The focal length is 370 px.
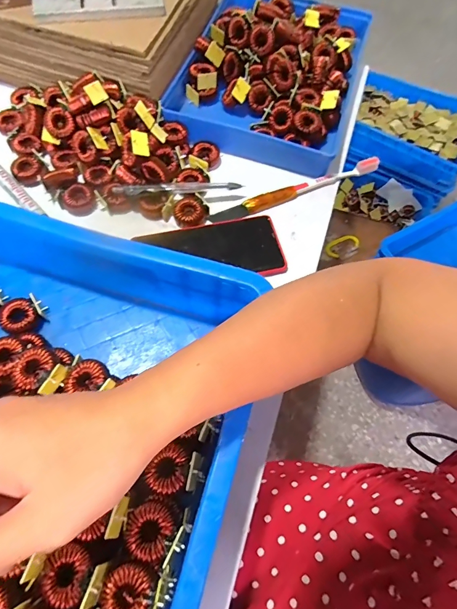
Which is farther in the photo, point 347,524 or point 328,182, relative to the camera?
point 328,182

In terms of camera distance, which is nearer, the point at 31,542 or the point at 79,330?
the point at 31,542

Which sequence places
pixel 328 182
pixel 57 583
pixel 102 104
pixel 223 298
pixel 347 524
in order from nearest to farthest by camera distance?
pixel 57 583 < pixel 223 298 < pixel 347 524 < pixel 102 104 < pixel 328 182

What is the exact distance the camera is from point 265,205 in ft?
1.442

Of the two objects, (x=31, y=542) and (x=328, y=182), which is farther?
(x=328, y=182)

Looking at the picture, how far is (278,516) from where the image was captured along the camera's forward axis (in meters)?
0.416

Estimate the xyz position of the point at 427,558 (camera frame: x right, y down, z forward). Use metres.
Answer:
(0.131, 0.168, 0.241)

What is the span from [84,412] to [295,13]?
663mm

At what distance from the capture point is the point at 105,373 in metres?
0.303

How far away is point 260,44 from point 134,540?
56.9cm

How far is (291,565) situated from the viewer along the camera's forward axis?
0.383 meters

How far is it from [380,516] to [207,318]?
0.841ft

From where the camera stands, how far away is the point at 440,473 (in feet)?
0.896

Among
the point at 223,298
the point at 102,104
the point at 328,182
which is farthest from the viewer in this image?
the point at 328,182

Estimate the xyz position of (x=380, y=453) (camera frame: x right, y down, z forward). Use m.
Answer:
(0.408, 0.400, 0.977)

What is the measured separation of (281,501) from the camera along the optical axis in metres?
0.431

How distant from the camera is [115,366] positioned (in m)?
0.351

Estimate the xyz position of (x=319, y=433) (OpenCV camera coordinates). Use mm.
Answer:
(251, 355, 1000)

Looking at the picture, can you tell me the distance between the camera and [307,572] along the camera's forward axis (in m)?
0.358

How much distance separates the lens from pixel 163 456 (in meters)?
0.274

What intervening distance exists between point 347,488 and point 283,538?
0.095 meters

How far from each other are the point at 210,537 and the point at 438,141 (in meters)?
1.309

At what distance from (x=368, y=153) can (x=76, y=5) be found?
0.964 m
